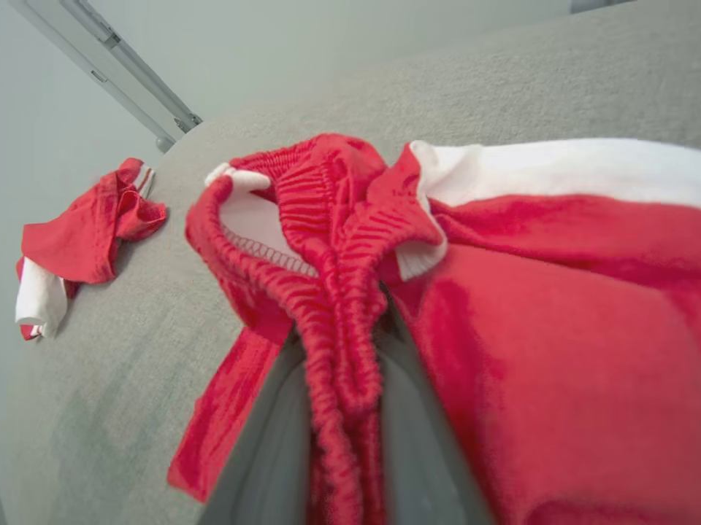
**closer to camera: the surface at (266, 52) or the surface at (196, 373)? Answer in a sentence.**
Comparing the surface at (266, 52) and the surface at (196, 373), the smaller distance from the camera belongs to the surface at (196, 373).

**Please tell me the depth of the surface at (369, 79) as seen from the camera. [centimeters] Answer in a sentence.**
The distance between the lens and the surface at (369, 79) is 30.1 cm.

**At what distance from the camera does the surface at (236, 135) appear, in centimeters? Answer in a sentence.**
Relative to the camera, the surface at (236, 135) sits at a depth of 37.4 cm.

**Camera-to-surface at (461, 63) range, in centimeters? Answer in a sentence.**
Measured from the camera, the surface at (461, 63) is 24.8 cm away.

